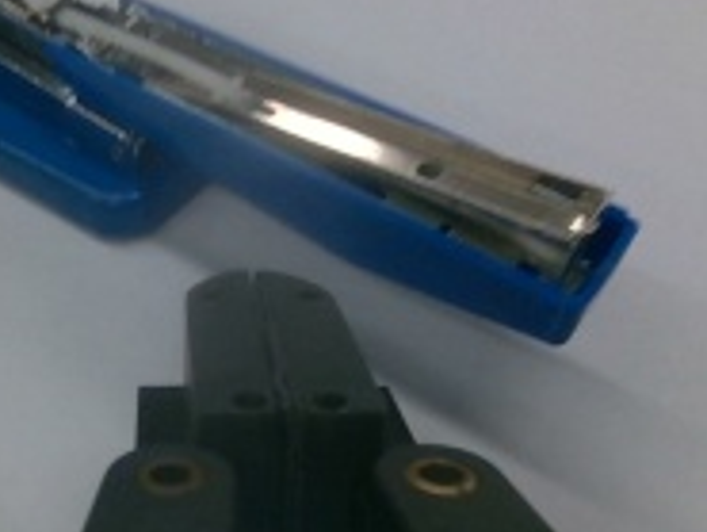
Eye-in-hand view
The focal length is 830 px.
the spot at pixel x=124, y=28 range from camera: 6.7 in
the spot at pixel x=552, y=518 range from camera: 5.8 in
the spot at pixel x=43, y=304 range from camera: 6.3 in
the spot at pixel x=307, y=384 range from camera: 3.2 in
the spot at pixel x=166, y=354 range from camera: 6.2 in
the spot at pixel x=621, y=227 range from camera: 5.6 in
